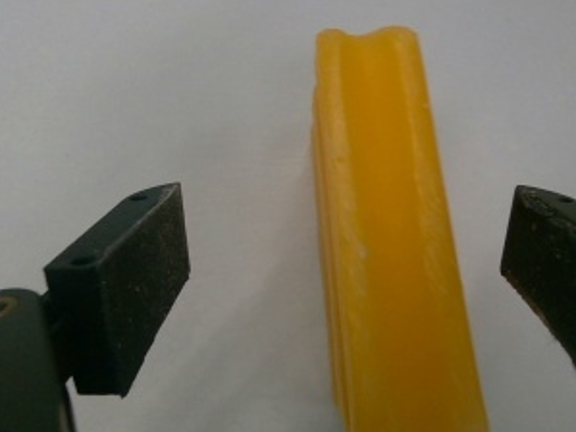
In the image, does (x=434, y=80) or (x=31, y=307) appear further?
(x=434, y=80)

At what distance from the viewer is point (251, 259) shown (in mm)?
167

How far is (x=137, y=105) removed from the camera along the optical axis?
7.32 inches

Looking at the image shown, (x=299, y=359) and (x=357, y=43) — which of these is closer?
(x=357, y=43)

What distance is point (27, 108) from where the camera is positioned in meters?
0.19

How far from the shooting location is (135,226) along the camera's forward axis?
0.08 meters

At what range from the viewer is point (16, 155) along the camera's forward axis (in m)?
0.18

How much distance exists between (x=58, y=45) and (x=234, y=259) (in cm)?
12.8

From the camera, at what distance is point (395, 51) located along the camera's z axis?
111 mm

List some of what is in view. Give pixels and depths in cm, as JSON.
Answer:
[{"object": "block", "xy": [393, 247], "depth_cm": 9.7}]

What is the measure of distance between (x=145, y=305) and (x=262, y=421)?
89mm

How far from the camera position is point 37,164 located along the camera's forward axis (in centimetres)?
18.1

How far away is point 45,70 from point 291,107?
0.11 meters

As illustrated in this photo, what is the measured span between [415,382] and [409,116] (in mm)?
64

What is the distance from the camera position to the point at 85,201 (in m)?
0.18

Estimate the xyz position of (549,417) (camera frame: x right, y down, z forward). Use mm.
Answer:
(97, 74, 146)

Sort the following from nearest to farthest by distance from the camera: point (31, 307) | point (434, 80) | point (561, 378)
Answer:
point (31, 307) → point (561, 378) → point (434, 80)

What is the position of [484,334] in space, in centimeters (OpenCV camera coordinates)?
(7.5, 4.6, 15.4)
